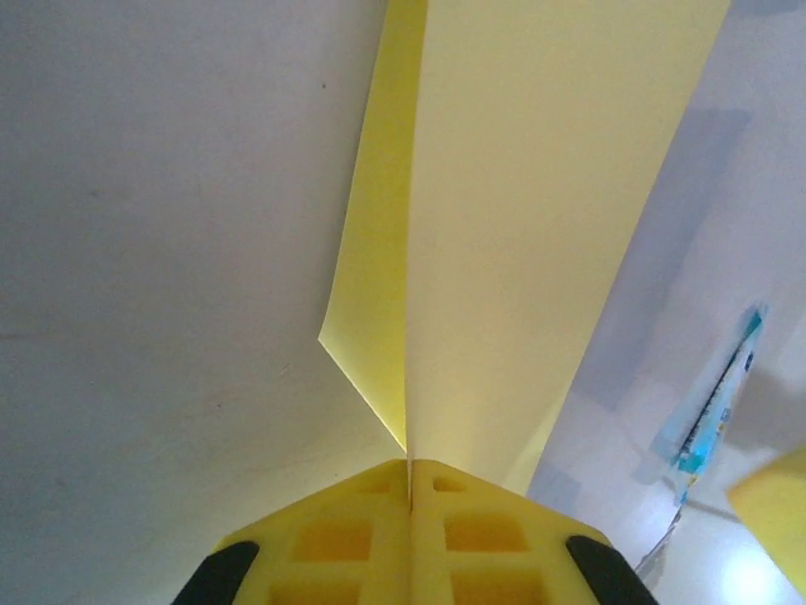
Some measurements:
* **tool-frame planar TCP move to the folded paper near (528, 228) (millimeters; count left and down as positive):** [-25, -40]
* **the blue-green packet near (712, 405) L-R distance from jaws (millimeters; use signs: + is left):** -243
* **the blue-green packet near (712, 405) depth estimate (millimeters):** 392
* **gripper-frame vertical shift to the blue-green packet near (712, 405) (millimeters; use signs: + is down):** 172
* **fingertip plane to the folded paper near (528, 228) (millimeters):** 34
